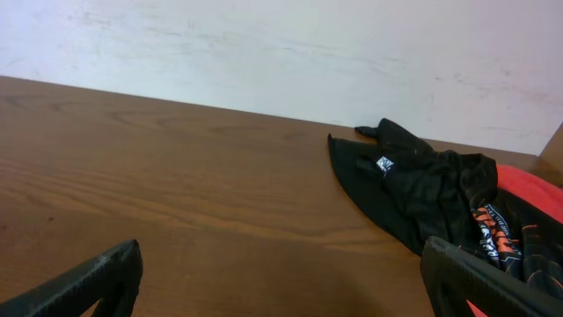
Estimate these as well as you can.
For the log: distance between the point at <402, 70> and the point at <377, 175>? [inches] Answer: 9.5
Judging from the image, how far is the point at <325, 226> from the point at <367, 210>? [inches] Answer: 2.7
Does the point at <377, 175> appear closer to the camera than the point at <402, 70> in this picture? Answer: yes
Camera-to-point at <316, 43> range? [inches] Answer: 21.2
What's the as-the-crow-flies distance from the point at <316, 43> to the point at <448, 73>? [inches] Answer: 10.3
Compute the depth of the point at <298, 151> in camera coordinates. [inches] Answer: 19.8
What's the distance to the point at <448, 73> from the camera position? [inches] Answer: 21.6
Could you estimate how far the point at <367, 210> is from the camera? [inches] Answer: 15.1
